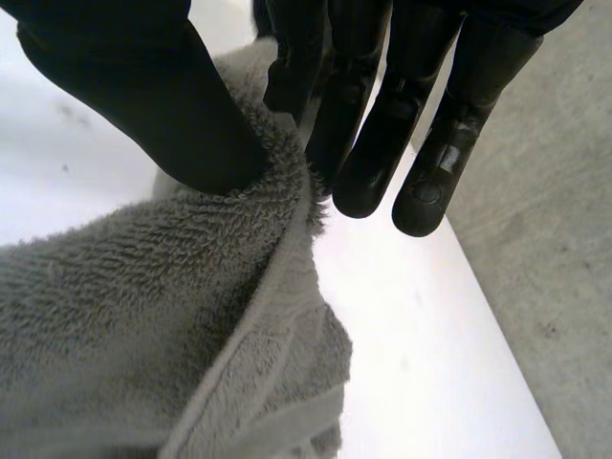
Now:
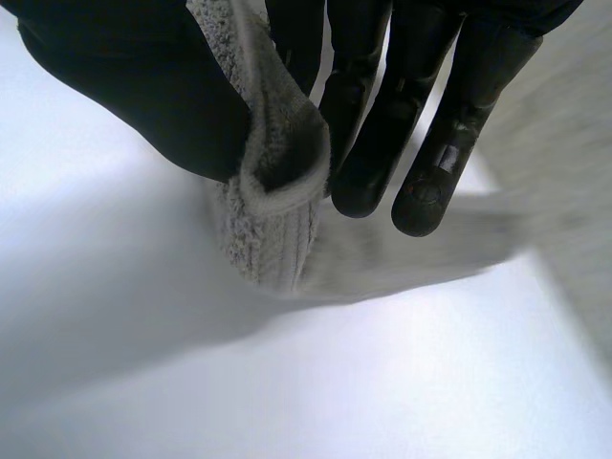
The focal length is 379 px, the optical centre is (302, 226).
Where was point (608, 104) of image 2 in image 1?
[584, 233]
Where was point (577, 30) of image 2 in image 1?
[559, 167]
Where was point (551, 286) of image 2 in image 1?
[532, 388]
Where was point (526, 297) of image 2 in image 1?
[505, 397]
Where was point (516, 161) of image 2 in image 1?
[506, 269]
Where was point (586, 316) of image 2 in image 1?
[564, 422]
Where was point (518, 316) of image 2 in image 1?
[495, 414]
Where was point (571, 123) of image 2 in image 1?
[553, 244]
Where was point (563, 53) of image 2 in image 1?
[548, 183]
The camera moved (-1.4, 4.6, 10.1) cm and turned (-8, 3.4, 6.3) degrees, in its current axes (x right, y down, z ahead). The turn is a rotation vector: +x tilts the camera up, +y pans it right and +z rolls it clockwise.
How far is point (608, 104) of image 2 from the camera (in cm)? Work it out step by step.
In image 1: (584, 233)
Lens distortion: small
Corrected for the turn = (584, 233) rotated by (8, -3.4, -6.3) degrees = (550, 152)
Shift in x = 550 - 608 = -58 px
Pixels from centre = 550 - 302 = 248 px
Depth = (focal length * move right - pixels from centre * move ahead) / shift = (379 * (-1.4) - 248 * 10.1) / (-58) = (-530.6 - 2504.8) / (-58) = -3035.4 / (-58) = 52.3 cm
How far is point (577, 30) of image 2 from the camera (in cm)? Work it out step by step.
In image 1: (559, 167)
Lens distortion: small
Corrected for the turn = (559, 167) rotated by (8, -3.4, -6.3) degrees = (525, 88)
Shift in y = 88 - 30 = 58 px
Pixels from centre = 88 - 226 = -138 px
Depth = (focal length * move down - pixels from centre * move ahead) / shift = (379 * 4.6 - (-138) * 10.1) / 58 = (1743.4 - (-1393.8)) / 58 = 3137.2 / 58 = 54.1 cm
